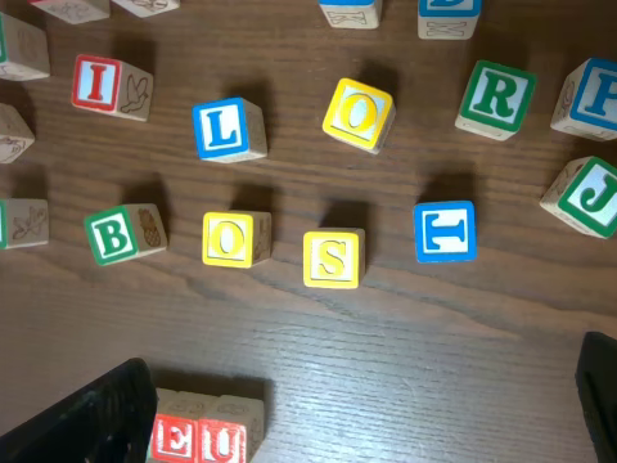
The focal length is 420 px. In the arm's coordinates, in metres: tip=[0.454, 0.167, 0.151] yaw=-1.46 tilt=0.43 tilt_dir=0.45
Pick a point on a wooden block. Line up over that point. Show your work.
Wooden block: pixel (591, 198)
Where the gripper would land: (393, 282)
Error right in the image ~ 0.098 m
Error up in the image ~ 0.048 m
Image right, in the arm's axes = (cos(yaw), sin(yaw)) = (cos(-1.46), sin(-1.46)) = (0.111, -0.994)
Image up, in the arm's axes = (-sin(yaw), cos(yaw)) = (0.994, 0.111)
Move = error right * image right + error up * image up = 0.098 * (0.111, -0.994) + 0.048 * (0.994, 0.111) = (0.059, -0.092) m
New position = tip + move = (0.454, 0.167) + (0.059, -0.092) = (0.513, 0.075) m
Length of the move = sqrt(0.059**2 + (-0.092)**2) = 0.109 m
Lined up already (within 0.02 m)? 0.109 >= 0.02, so no
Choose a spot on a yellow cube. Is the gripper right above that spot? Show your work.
Yellow cube: pixel (360, 116)
Where the gripper would land: (393, 282)
Error right in the image ~ -0.016 m
Error up in the image ~ 0.091 m
Image right, in the arm's axes = (cos(yaw), sin(yaw)) = (cos(-1.46), sin(-1.46)) = (0.111, -0.994)
Image up, in the arm's axes = (-sin(yaw), cos(yaw)) = (0.994, 0.111)
Move = error right * image right + error up * image up = -0.016 * (0.111, -0.994) + 0.091 * (0.994, 0.111) = (0.089, 0.026) m
New position = tip + move = (0.454, 0.167) + (0.089, 0.026) = (0.543, 0.193) m
Length of the move = sqrt(0.089**2 + 0.026**2) = 0.093 m
Lined up (within 0.02 m)? 0.093 >= 0.02, so no
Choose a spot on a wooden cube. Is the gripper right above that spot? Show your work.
Wooden cube: pixel (5, 223)
Where the gripper would land: (393, 282)
Error right in the image ~ -0.238 m
Error up in the image ~ 0.033 m
Image right, in the arm's axes = (cos(yaw), sin(yaw)) = (cos(-1.46), sin(-1.46)) = (0.111, -0.994)
Image up, in the arm's axes = (-sin(yaw), cos(yaw)) = (0.994, 0.111)
Move = error right * image right + error up * image up = -0.238 * (0.111, -0.994) + 0.033 * (0.994, 0.111) = (0.006, 0.240) m
New position = tip + move = (0.454, 0.167) + (0.006, 0.240) = (0.460, 0.407) m
Length of the move = sqrt(0.006**2 + 0.240**2) = 0.240 m
Lined up (within 0.02 m)? 0.240 >= 0.02, so no
